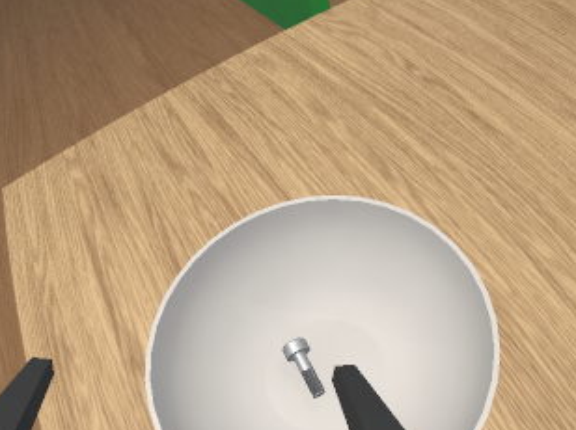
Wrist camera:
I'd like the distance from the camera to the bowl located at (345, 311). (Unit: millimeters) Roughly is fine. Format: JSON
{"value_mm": 277}
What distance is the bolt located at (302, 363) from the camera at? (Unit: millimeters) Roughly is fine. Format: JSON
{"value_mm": 251}
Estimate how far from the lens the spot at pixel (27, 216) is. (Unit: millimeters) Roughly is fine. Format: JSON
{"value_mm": 378}
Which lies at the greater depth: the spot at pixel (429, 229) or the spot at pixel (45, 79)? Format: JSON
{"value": "spot at pixel (45, 79)"}
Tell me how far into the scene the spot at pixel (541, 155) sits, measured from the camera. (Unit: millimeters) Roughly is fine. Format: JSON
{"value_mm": 321}
